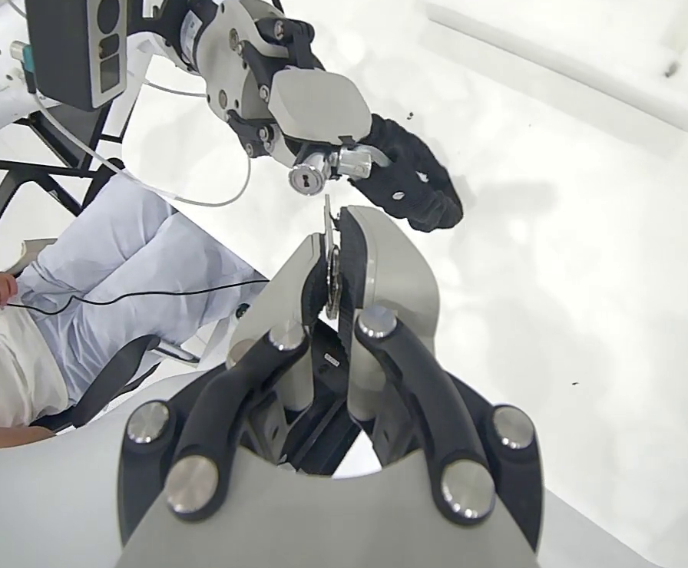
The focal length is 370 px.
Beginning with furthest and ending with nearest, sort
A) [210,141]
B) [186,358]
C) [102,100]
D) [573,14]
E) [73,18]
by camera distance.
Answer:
[186,358]
[210,141]
[573,14]
[102,100]
[73,18]

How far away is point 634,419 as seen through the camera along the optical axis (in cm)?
38.4

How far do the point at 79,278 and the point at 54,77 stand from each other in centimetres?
75.5

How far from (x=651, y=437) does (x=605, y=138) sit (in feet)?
1.029

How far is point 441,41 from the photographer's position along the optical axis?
39.8 centimetres

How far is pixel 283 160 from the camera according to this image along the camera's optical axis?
214 mm

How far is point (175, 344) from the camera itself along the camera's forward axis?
81.2cm

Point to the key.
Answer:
(329, 213)

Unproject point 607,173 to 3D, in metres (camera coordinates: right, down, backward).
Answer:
(0.271, -0.111, -0.357)

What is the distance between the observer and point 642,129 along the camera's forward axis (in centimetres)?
33.8

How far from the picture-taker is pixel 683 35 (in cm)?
28.5

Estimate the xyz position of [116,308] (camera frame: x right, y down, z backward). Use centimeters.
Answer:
(-45.8, 5.2, -73.7)

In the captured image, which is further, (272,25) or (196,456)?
(272,25)

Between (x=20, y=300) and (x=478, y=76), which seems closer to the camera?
(x=478, y=76)

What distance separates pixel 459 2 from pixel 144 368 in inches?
34.50

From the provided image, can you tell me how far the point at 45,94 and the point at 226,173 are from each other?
15.22 inches

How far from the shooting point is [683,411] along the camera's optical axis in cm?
36.4

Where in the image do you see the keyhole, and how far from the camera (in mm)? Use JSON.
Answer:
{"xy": [309, 176], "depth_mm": 170}

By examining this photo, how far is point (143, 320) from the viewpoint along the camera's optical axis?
2.419 ft
